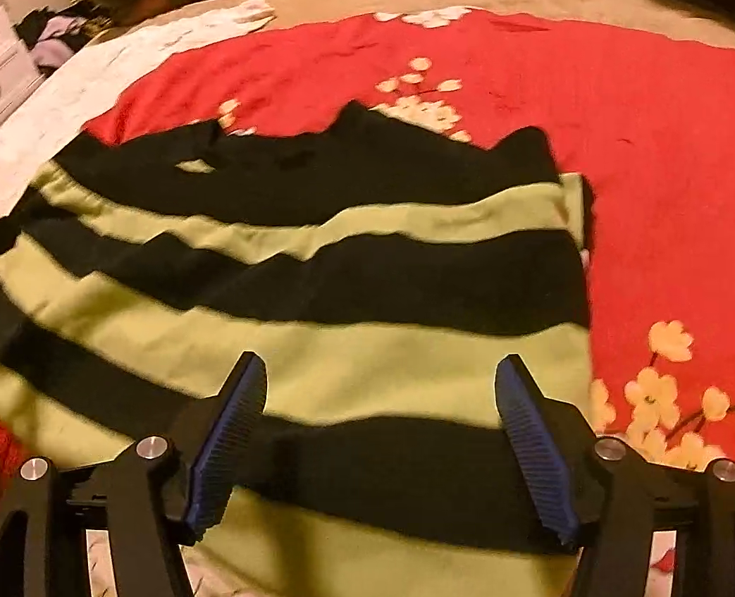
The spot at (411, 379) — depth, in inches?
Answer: The camera is 5.9 inches from the spot at (411, 379).
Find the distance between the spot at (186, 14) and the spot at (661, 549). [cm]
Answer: Just about 102.7 centimeters.
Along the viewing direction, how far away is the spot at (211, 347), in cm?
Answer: Depth: 18.3 centimeters.
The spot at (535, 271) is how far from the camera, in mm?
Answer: Around 151 millimeters.
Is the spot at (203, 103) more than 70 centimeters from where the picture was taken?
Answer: No.
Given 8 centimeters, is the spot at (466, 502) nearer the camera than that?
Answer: No.
